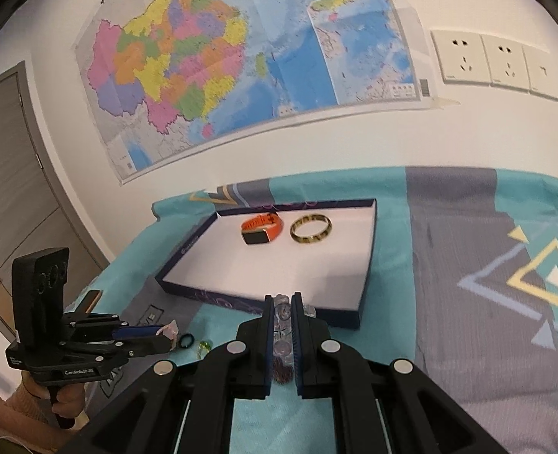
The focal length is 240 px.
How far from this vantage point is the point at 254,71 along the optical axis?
0.348 meters

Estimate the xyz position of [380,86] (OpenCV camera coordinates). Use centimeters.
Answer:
(15.3, -21.9, 28.9)

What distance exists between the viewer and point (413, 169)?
331 mm

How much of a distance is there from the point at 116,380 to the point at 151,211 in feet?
2.098

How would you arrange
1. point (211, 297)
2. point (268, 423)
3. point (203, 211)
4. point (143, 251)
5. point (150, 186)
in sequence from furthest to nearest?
point (150, 186)
point (203, 211)
point (143, 251)
point (211, 297)
point (268, 423)

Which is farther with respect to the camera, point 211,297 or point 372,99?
point 372,99

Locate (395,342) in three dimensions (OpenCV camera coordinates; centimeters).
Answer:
(10.2, 9.9, 16.7)

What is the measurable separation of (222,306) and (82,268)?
4.612ft

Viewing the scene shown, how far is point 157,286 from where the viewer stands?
355mm

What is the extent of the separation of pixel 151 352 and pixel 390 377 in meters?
0.195

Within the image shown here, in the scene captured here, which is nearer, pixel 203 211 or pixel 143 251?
pixel 143 251

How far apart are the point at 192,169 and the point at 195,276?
1.027 ft

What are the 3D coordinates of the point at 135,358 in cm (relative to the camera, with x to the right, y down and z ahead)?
(-19.2, 17.0, 23.1)

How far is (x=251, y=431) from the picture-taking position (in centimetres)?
13.7

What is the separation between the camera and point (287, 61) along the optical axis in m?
0.319

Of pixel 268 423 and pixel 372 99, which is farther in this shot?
pixel 372 99

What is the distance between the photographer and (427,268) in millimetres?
217

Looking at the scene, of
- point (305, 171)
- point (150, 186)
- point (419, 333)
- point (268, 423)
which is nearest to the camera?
point (268, 423)

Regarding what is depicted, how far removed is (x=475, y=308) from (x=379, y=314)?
101 millimetres

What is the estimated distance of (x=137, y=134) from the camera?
21.58 inches

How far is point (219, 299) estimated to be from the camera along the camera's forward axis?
25.9 centimetres

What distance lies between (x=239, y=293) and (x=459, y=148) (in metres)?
0.402

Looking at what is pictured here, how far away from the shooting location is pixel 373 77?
0.285 metres
